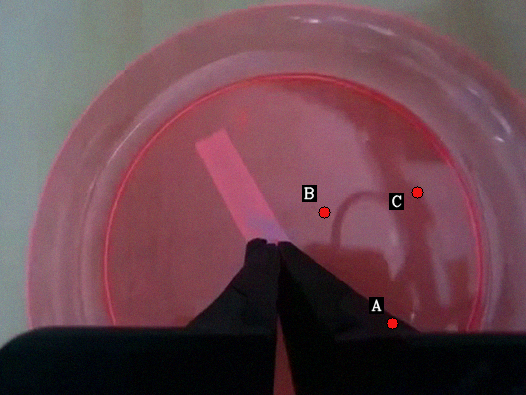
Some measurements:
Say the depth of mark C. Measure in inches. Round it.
4

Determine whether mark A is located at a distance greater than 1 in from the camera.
yes

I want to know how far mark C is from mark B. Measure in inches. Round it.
1

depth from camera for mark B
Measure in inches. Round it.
5

